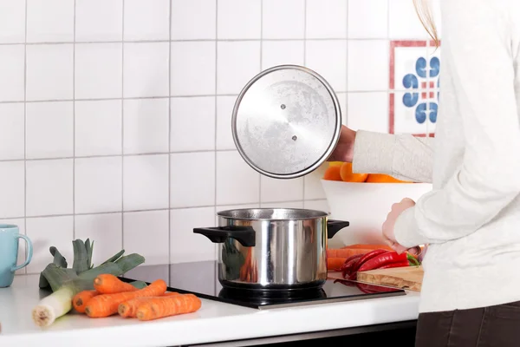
Is the carrot at (119,297) farther from the camera than the point at (466,212), or is it the other way around?
Options: the carrot at (119,297) | the point at (466,212)
the carrot at (119,297)

The white bowl vs the stainless steel pot, which is nearer the lens?
Options: the stainless steel pot | the white bowl
the stainless steel pot

What depth would a depth sensor at the camera report for the leek?
Options: 4.38m | 2.22m
2.22m

Distance between the carrot at (119,297) and the stainless steel pot at (273,248) please
Options: 0.29m | 0.44m | 0.66m
0.29m

